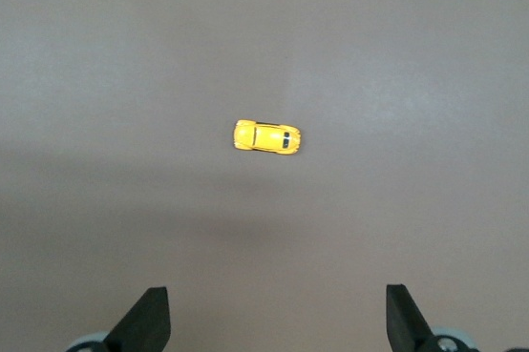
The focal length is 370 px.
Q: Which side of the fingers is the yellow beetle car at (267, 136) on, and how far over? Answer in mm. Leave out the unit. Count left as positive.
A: 40
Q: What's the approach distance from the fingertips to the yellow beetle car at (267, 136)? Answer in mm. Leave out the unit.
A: 413
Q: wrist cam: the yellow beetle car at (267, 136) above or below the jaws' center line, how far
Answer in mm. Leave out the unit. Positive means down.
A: -43
